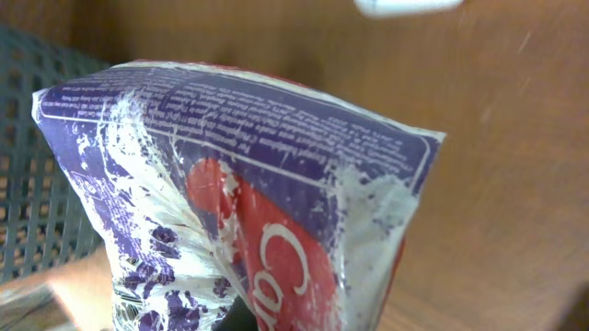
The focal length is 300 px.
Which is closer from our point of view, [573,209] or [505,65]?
[573,209]

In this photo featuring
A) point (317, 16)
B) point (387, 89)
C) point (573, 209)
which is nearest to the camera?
point (573, 209)

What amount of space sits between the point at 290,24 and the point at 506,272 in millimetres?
310

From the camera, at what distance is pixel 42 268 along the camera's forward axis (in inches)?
18.36

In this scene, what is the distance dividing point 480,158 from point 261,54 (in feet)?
0.849

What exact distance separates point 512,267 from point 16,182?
0.570m

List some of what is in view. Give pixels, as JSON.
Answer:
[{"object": "packet", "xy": [239, 184]}]

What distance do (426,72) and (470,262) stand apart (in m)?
0.158

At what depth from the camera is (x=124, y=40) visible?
56.2 centimetres

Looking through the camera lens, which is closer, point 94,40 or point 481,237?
point 481,237

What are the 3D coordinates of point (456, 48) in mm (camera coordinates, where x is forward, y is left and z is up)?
(239, -132, 94)

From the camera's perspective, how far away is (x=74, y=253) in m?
0.503

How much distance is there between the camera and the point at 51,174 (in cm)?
43.8

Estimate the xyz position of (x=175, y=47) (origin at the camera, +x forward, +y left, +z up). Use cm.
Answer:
(46.5, 18.3, 18.4)

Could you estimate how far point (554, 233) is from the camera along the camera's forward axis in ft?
0.662

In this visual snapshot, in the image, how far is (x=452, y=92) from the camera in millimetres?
240

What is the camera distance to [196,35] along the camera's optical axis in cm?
43.5

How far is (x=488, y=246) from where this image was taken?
223mm
